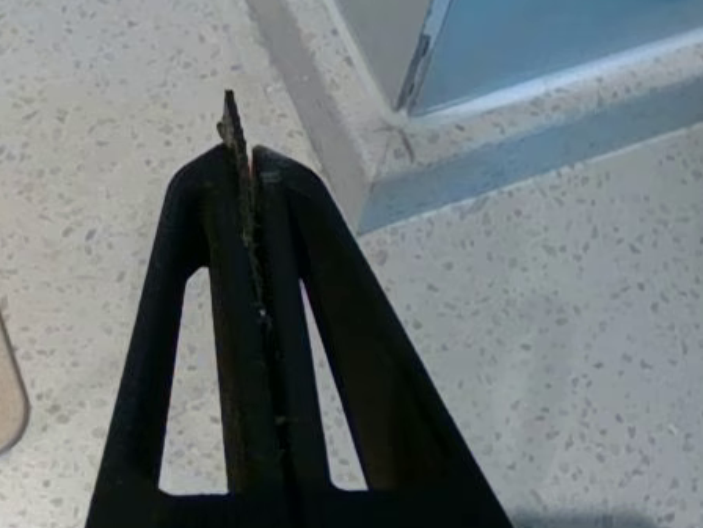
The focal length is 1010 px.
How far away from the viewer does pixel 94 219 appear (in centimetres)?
35.1

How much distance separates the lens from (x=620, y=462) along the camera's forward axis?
0.348 metres

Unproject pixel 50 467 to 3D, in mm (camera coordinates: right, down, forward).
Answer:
(-97, 65, 316)

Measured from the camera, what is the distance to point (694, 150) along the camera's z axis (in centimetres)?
39.7

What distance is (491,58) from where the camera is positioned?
1.036 ft

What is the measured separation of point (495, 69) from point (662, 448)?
13.3 cm

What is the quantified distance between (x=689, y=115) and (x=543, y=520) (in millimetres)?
156

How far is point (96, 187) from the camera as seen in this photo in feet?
1.168

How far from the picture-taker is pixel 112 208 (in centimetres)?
35.4

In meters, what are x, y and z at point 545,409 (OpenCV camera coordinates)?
(0.060, 0.047, 0.351)

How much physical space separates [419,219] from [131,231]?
0.103m

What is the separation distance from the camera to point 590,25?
321 millimetres

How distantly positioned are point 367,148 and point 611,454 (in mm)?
125

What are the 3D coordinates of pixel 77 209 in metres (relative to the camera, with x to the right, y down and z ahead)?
(-0.098, -0.019, 0.351)

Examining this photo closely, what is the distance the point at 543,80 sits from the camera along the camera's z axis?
343 mm

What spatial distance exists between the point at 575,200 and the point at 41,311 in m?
0.194

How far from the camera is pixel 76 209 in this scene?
1.153 ft
